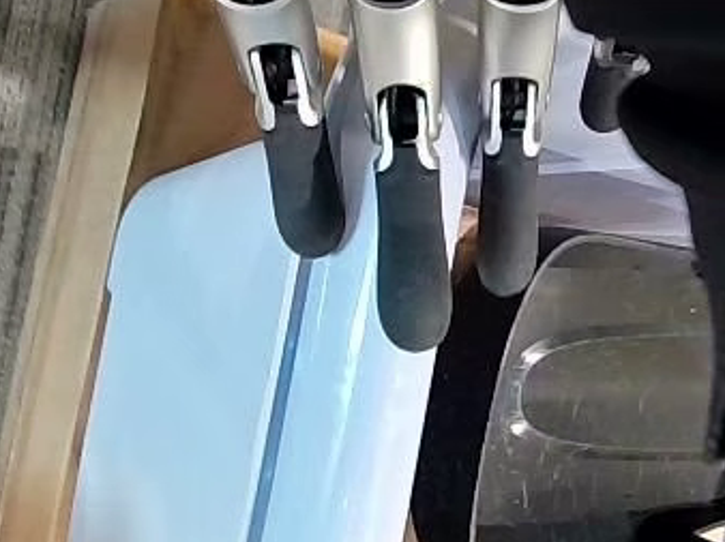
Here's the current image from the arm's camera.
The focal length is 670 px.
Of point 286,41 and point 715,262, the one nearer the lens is point 715,262.
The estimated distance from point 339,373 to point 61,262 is 0.451 meters.
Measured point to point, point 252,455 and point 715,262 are 0.152 meters apart.
